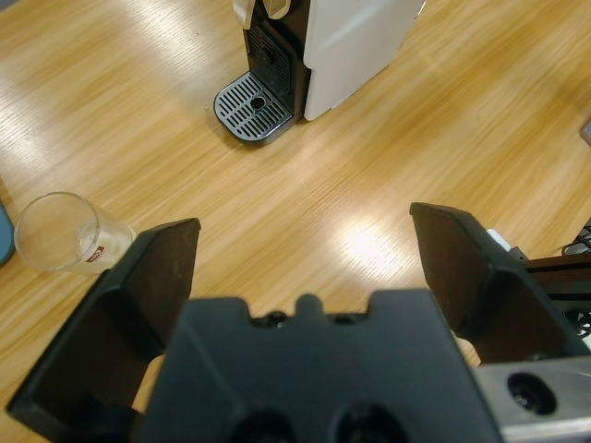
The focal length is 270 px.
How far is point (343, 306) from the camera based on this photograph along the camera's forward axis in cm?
34.0

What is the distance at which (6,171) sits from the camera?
1.054ft

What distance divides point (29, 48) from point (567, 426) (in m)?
0.593

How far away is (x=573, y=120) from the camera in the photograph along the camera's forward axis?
0.436 metres

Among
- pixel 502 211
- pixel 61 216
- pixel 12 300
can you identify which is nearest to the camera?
pixel 61 216

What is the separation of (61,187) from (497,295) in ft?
1.419

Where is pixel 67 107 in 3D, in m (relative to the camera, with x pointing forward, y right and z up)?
(0.344, -0.300, 0.169)

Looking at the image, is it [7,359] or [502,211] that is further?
[502,211]

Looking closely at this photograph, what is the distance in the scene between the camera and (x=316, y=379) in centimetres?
4.5

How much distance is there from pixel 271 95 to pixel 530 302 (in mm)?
360

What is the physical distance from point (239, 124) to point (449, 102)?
0.315 meters

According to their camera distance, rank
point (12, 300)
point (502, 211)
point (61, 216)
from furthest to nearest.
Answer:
1. point (502, 211)
2. point (12, 300)
3. point (61, 216)

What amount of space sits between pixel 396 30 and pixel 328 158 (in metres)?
0.171

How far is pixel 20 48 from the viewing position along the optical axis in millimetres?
350

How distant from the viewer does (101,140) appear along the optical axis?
1.121 feet

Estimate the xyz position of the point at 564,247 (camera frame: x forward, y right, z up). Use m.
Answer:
(0.389, 0.380, -0.012)

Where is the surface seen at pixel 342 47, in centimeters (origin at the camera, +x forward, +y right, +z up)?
(27.8, 4.1, 19.5)

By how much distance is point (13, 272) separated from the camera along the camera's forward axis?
0.991ft

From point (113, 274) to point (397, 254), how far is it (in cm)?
33.6

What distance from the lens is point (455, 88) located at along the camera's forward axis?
41.9cm

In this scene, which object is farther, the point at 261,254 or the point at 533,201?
the point at 533,201

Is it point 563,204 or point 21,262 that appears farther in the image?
point 563,204

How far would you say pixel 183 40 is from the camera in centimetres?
37.9
